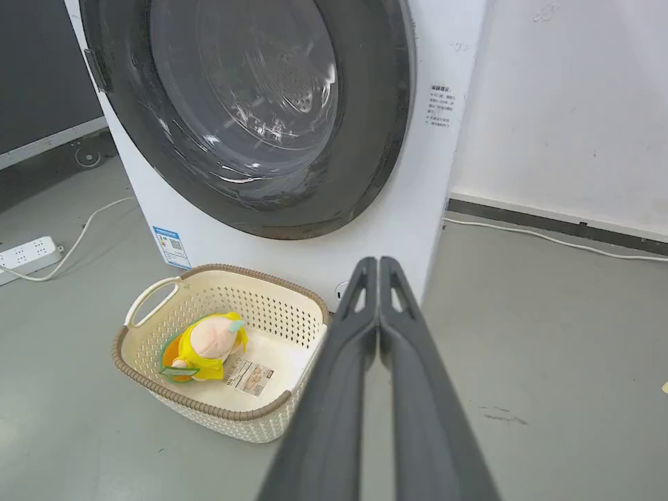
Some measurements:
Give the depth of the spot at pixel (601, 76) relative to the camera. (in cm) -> 71.3 centimetres
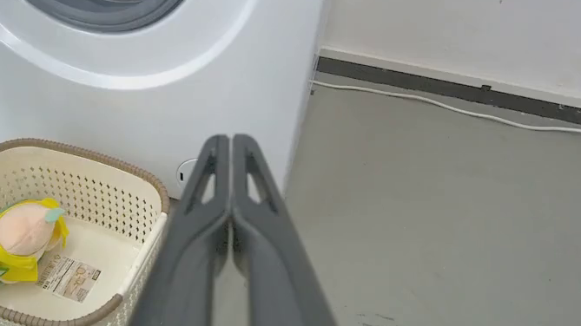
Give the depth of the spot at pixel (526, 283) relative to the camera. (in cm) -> 75.3 centimetres
